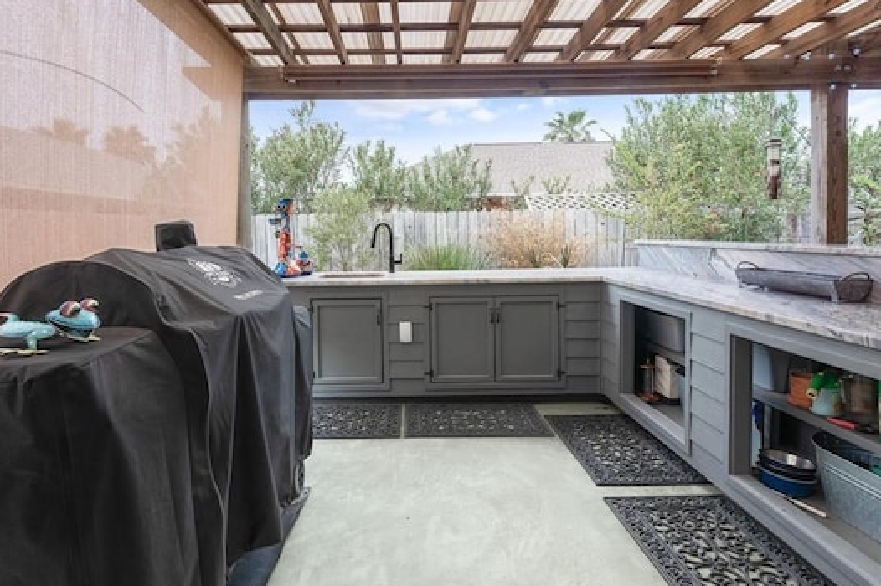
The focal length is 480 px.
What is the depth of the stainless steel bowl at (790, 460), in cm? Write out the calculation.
Edge pixels: (759, 455), (816, 470)
Actual size ≈ 25.9 cm
Size in pixels = √((816 − 759)² + (470 − 455)²) = 59 px
Distance from the camera = focal length × actual size / size in pixels = 480 × 25.9 / 59 = 210.7 cm
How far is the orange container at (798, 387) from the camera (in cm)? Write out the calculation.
Edge pixels: (800, 370), (799, 407)
Actual size ≈ 15.9 cm
Size in pixels = √((800 − 799)² + (407 − 370)²) = 37 px
Distance from the camera = focal length × actual size / size in pixels = 480 × 15.9 / 37 = 206.3 cm
